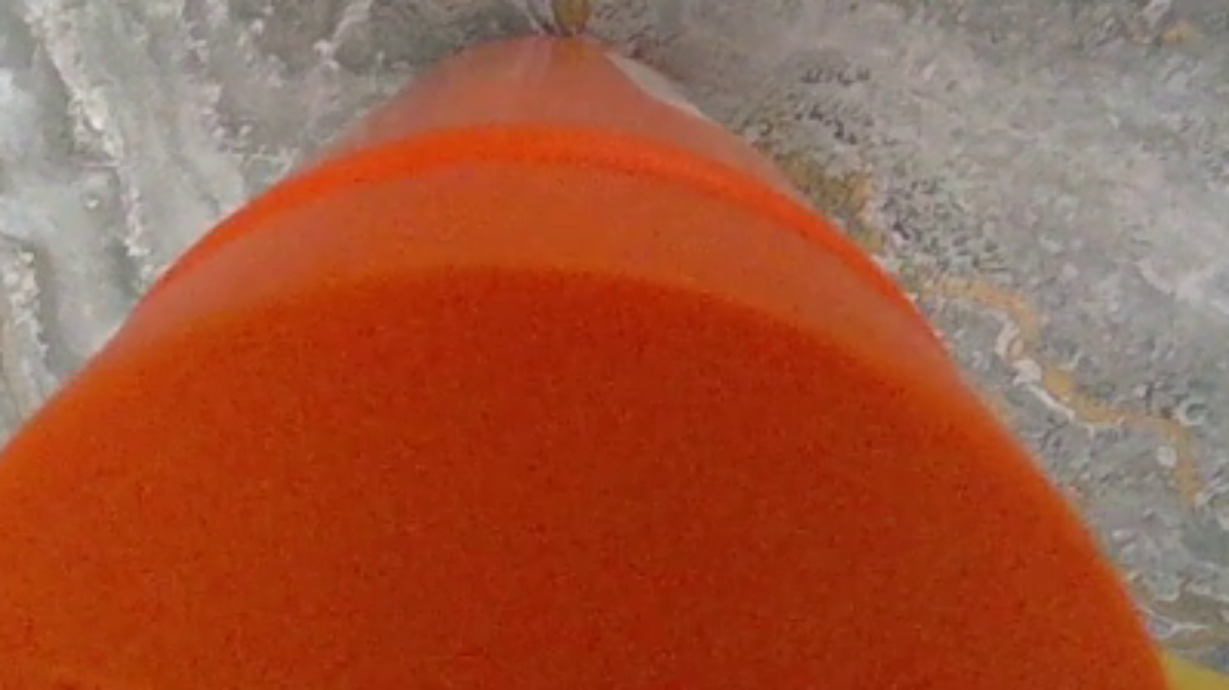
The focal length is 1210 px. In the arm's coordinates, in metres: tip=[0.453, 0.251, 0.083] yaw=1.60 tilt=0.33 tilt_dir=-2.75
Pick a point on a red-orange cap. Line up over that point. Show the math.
Red-orange cap: at (525, 534)
Going straight down, the gripper lands at: (574, 389)
Gap right in the image ≈ 0.006 m (measured in the arm's xy plane; from this camera angle, the point appears left of the landing spot)
Gap up in the image ≈ 0.027 m (measured in the arm's xy plane; from this camera angle, the point appears below the landing spot)
Image right, in the arm's axes = (cos(yaw), sin(yaw)) = (cos(1.60), sin(1.60)) = (-0.029, 1.000)
Image up, in the arm's axes = (-sin(yaw), cos(yaw)) = (-1.000, -0.029)
Move = gap right × image right + gap up × image up = 0.006 × (-0.029, 1.000) + 0.027 × (-1.000, -0.029) = (-0.027, 0.005) m
New position = tip + move = (0.453, 0.251) + (-0.027, 0.005) = (0.426, 0.256) m
Distance to move = √((-0.027)² + 0.005²) = 0.027 m
Lined up before the move (within 0.02 m)? 0.027 ≥ 0.02, so no
